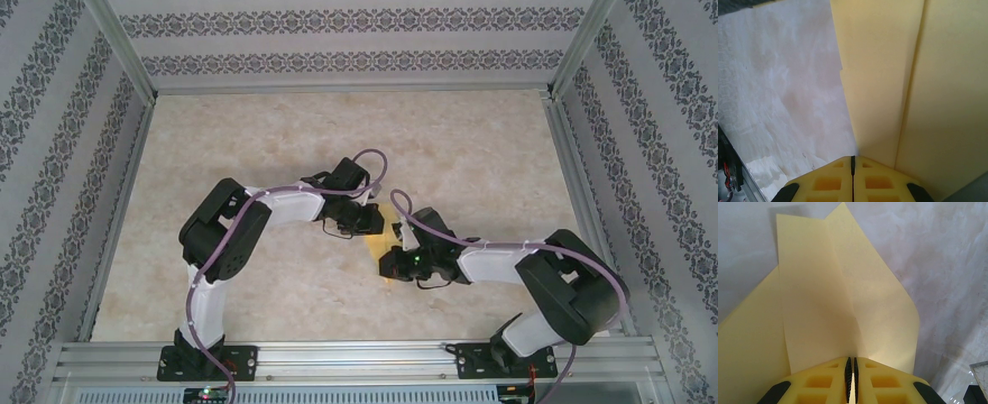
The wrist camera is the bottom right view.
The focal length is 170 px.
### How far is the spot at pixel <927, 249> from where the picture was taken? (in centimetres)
The spot at pixel <927, 249> sits about 11.8 centimetres away.

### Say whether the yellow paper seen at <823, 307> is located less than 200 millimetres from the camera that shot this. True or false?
true

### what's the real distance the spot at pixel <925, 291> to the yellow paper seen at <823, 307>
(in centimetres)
Straight line: 8.6 centimetres.

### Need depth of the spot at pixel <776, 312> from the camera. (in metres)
Roughly 0.066 metres from the viewpoint.

